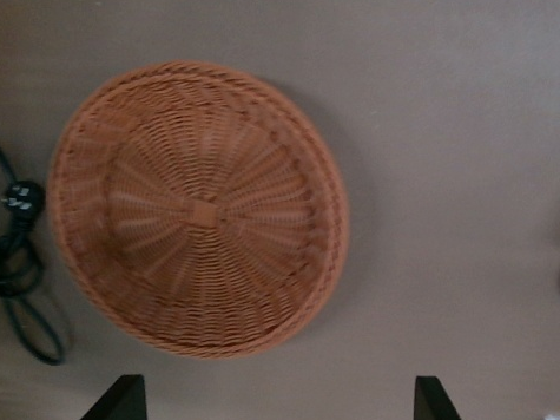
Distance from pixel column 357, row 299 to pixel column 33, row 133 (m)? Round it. 0.39 meters
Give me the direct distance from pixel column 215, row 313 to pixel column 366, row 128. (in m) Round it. Just about 0.26 meters.
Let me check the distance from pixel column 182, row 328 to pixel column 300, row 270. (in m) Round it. Just about 0.15 meters.
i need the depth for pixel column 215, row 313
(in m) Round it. It's about 0.51 meters away.
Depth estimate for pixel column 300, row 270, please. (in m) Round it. Depth: 0.47 meters.
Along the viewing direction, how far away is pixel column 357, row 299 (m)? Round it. Pixel column 357, row 299 sits about 0.50 meters away.
